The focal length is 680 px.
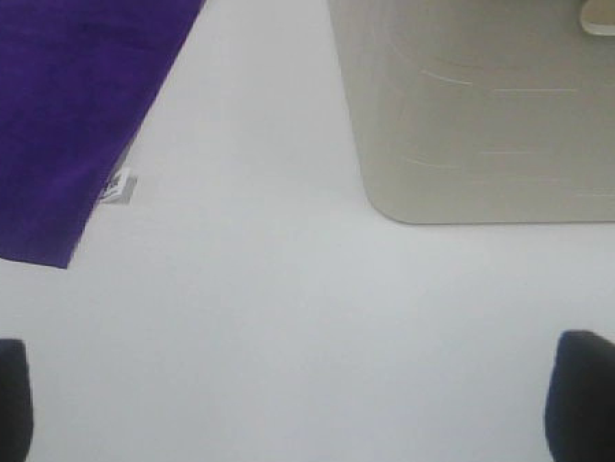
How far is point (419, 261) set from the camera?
1.510 feet

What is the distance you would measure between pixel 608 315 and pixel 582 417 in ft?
1.23

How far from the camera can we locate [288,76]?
55.3cm

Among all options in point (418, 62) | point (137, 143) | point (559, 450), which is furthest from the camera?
point (137, 143)

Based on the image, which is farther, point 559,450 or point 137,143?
point 137,143

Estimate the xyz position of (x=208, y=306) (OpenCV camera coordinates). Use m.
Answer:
(-0.061, 0.046, 0.422)

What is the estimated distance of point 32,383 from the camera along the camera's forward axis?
1.253 ft

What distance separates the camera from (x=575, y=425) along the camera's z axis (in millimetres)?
114

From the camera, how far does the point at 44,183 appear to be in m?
0.46

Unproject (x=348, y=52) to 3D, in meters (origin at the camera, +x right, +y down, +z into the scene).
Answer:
(0.031, -0.135, 0.515)

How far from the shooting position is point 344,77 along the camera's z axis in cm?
54.3

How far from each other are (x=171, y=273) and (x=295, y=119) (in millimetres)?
164

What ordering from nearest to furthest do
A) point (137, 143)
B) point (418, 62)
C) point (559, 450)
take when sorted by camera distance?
1. point (559, 450)
2. point (418, 62)
3. point (137, 143)

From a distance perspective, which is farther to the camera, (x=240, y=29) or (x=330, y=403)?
(x=240, y=29)

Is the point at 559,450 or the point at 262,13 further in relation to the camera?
the point at 262,13

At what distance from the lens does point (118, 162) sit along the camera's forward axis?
18.93 inches

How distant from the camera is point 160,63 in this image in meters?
0.54

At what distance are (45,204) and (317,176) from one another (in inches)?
7.36

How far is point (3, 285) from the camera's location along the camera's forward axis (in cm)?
41.4

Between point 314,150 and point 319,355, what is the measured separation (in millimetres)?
166

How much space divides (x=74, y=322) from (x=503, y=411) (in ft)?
0.84

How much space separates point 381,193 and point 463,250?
0.07 m

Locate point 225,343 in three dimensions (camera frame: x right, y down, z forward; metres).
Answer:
(-0.049, 0.067, 0.409)
